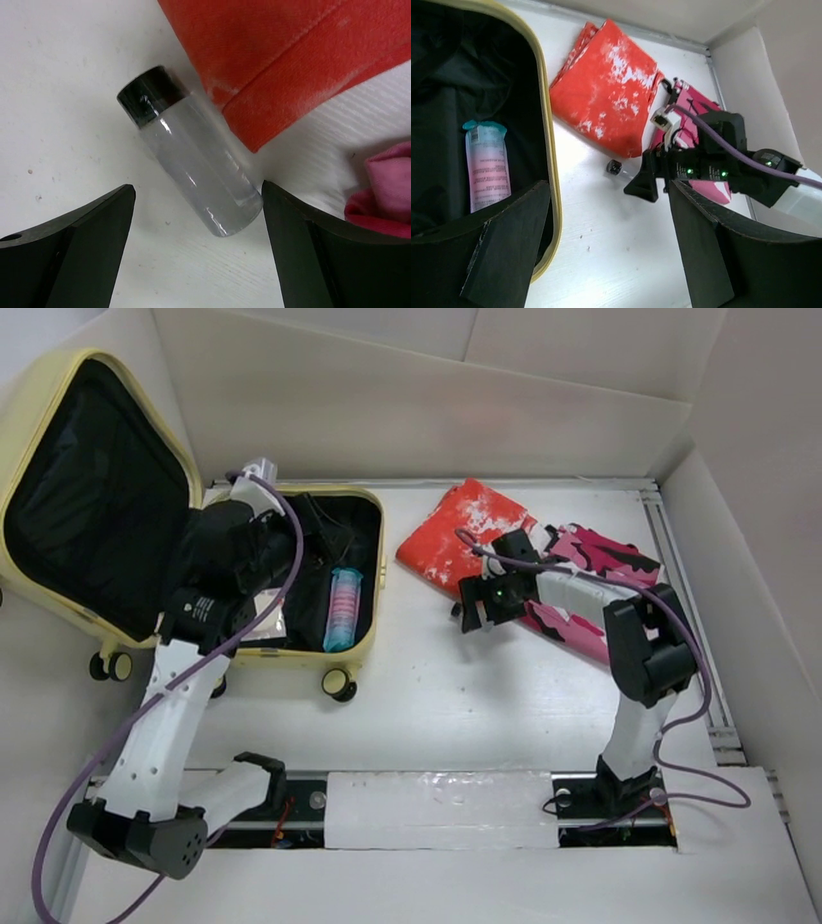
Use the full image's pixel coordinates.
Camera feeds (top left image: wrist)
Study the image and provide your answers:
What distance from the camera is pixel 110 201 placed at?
0.371 feet

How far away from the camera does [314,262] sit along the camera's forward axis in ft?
0.25

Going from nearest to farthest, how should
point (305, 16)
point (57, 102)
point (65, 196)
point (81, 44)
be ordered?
point (305, 16)
point (81, 44)
point (57, 102)
point (65, 196)

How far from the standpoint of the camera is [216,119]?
14.4cm

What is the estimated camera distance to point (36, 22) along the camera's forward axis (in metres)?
0.15

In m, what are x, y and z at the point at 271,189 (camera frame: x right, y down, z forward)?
(0.033, 0.017, 0.130)

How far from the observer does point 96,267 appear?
98 mm

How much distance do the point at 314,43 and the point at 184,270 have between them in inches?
7.55

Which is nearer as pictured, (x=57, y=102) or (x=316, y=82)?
(x=316, y=82)

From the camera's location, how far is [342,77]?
0.08m

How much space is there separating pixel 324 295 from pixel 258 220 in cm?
9.4

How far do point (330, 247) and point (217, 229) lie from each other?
0.243 ft

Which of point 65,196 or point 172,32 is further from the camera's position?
point 65,196

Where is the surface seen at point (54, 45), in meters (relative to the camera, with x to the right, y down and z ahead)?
(-0.094, -0.068, 0.155)

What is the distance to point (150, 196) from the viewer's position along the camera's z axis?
18.5cm

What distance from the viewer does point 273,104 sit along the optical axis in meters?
0.09

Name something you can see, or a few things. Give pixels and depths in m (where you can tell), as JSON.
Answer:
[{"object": "clear bottle", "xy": [193, 160]}, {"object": "pink cloth", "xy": [385, 193], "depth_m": 0.107}, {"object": "red cloth", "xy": [276, 58], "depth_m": 0.081}]

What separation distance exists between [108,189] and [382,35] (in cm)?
18.6
